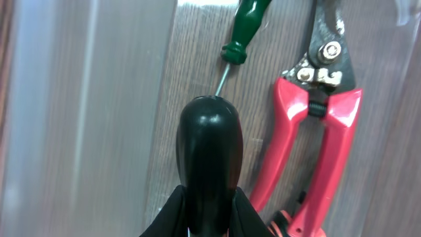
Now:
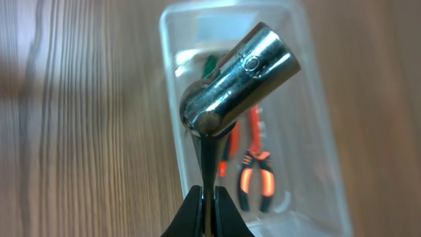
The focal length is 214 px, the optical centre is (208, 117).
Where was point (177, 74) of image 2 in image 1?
out of view
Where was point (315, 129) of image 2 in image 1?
out of view
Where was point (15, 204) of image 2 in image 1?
out of view
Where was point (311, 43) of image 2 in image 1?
out of view
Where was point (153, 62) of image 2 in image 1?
out of view
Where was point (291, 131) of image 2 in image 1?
[390, 200]
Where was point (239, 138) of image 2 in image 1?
[278, 182]
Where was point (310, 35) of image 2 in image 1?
out of view
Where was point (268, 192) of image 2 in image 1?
out of view
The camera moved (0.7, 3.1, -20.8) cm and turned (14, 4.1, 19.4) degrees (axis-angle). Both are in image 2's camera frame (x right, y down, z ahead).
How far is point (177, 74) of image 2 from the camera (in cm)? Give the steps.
Same point in image 1: out of view, so can't triangulate
Depth by eye ≈ 35.3 cm
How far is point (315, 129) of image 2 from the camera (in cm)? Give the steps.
Same point in image 1: out of view, so can't triangulate
Depth by eye ≈ 37.5 cm
